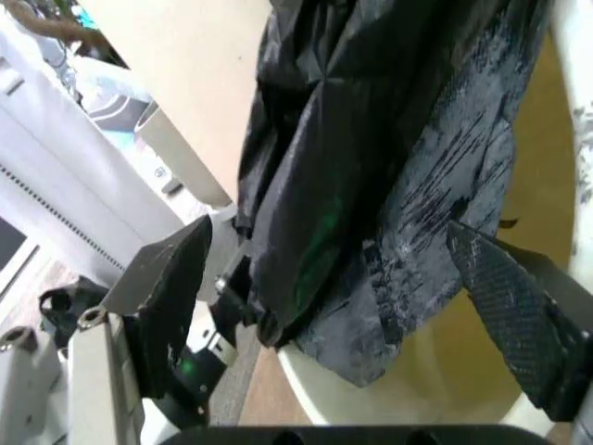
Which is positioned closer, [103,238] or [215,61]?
[215,61]

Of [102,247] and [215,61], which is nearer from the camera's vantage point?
[215,61]

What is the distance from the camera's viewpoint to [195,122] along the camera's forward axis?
0.676m

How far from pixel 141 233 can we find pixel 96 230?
5.92 inches

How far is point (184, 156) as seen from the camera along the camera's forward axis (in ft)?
3.400

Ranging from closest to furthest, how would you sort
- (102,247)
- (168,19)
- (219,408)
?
(168,19) → (219,408) → (102,247)

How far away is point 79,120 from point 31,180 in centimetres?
21.4

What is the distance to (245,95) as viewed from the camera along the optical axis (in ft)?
1.872

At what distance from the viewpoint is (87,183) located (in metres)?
1.053

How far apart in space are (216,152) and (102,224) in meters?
0.633

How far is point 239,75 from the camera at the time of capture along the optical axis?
54.9 centimetres

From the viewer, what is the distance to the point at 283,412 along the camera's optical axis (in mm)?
663

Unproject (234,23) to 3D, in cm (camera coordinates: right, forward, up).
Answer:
(-9.2, 48.7, 24.3)

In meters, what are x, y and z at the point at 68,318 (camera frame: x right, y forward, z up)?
(-0.794, 1.060, -0.254)

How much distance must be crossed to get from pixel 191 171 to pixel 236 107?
0.549 meters

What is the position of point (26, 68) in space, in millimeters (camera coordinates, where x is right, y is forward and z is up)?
(-855, 965, 374)

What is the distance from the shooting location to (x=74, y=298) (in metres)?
1.092

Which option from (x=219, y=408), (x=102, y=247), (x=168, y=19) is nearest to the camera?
(x=168, y=19)

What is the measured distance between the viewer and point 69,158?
1.024 meters

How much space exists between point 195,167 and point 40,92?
525mm

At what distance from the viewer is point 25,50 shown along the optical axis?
0.970 meters

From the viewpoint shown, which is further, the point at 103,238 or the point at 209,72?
the point at 103,238

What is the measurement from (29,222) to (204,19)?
38.47 inches
